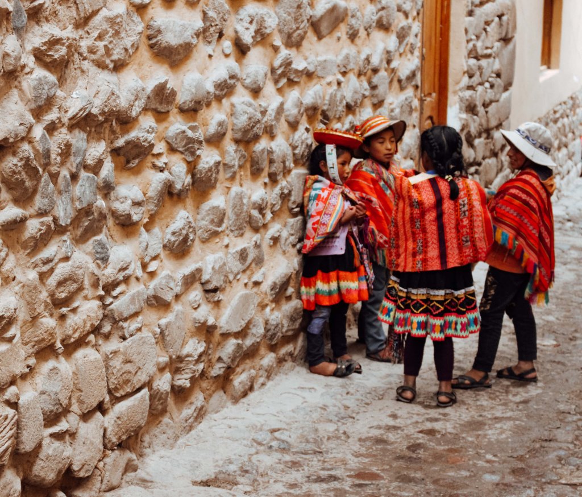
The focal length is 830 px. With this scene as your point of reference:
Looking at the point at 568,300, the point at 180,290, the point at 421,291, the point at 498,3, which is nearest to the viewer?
the point at 180,290

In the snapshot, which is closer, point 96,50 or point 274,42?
point 96,50

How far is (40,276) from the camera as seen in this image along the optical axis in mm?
2383

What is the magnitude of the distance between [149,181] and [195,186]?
33 cm

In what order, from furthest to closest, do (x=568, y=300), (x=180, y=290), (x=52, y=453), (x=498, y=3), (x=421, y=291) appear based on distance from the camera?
(x=498, y=3) → (x=568, y=300) → (x=421, y=291) → (x=180, y=290) → (x=52, y=453)

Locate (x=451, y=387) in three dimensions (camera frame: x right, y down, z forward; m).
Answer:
(0.78, 0.67, 4.04)

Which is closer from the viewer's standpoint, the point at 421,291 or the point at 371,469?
the point at 371,469

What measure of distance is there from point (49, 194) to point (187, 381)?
116cm

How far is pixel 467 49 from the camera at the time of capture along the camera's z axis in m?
6.66

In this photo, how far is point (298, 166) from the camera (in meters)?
4.08

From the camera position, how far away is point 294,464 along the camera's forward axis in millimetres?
3205

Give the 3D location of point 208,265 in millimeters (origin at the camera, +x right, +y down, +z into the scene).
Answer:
(-330, 69, 3328)

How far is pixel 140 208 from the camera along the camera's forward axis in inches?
113

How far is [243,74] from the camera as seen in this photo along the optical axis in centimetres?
345

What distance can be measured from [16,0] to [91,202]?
66 centimetres

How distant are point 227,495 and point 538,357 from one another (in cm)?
233

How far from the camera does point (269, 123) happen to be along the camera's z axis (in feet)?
12.1

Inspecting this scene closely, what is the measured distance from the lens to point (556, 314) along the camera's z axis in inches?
211

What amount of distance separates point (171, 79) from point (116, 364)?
102 centimetres

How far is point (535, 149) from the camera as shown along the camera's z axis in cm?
403

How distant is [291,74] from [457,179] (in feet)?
2.95

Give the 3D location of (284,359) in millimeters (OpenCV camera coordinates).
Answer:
(-32, 549, 4125)

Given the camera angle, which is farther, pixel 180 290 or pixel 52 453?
pixel 180 290
